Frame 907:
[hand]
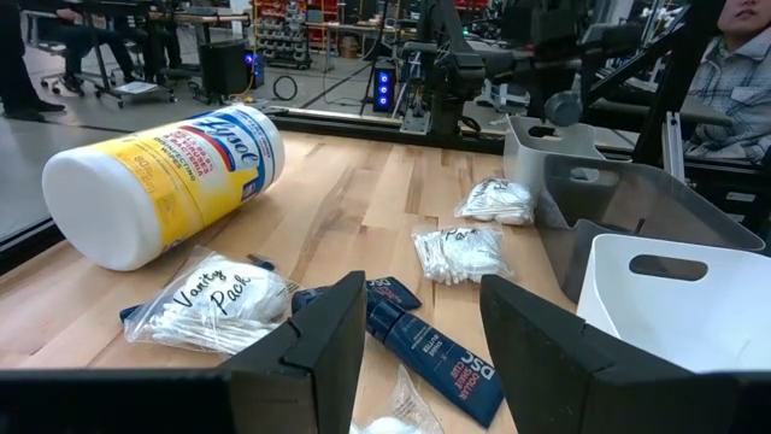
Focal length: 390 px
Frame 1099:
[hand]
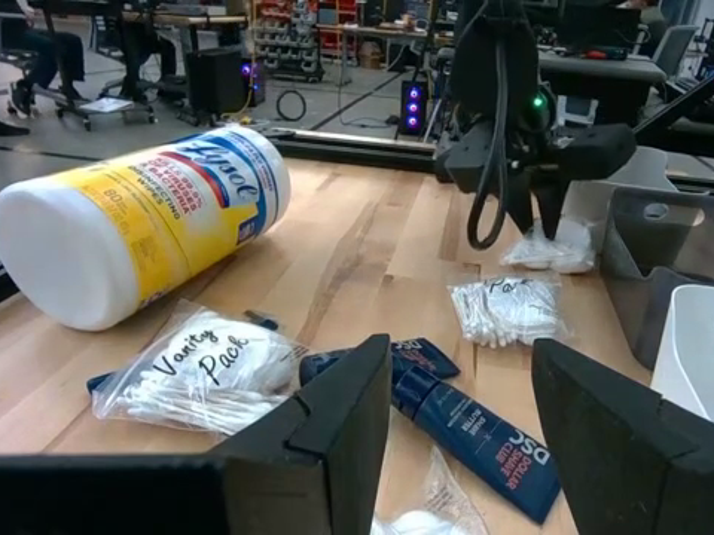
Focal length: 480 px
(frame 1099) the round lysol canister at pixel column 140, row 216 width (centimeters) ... 10.1
